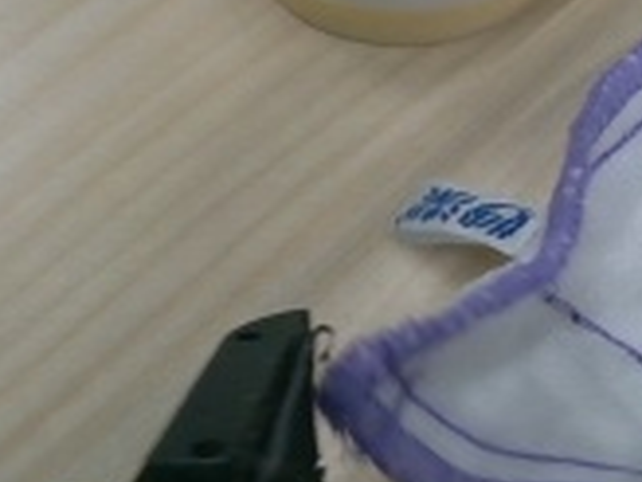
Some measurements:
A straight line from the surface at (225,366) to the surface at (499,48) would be 10.2 cm long.
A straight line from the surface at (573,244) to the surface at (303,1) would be 7.1 cm long.
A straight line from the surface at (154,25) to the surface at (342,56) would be 3.9 cm long.
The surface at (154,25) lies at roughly 17.9 cm from the camera.
